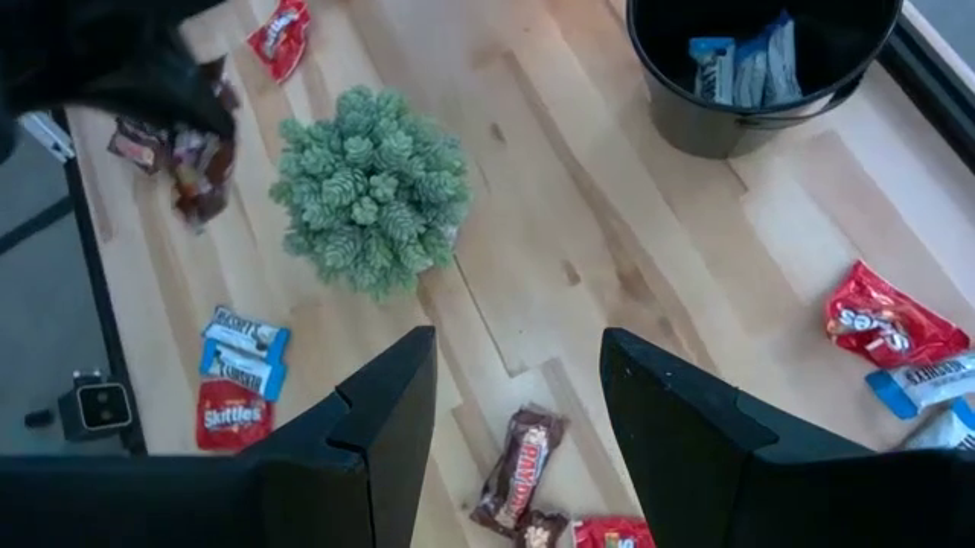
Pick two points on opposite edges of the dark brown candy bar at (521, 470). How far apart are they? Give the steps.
Actual size ≈ 3.2 cm
Opposite edges: (500, 461), (540, 479)
Size in the image = sqrt((540 - 500)^2 + (479 - 461)^2) = 44 px
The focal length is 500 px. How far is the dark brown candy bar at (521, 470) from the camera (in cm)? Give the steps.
Depth = focal length * actual size / size in the image = 500 * 3.2 / 44 = 36.4 cm
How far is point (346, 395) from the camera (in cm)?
7.3
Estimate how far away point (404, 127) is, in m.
0.34
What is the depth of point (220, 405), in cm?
46.3
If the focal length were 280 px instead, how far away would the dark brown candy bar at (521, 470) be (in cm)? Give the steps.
Depth = focal length * actual size / size in the image = 280 * 3.2 / 44 = 20.4 cm
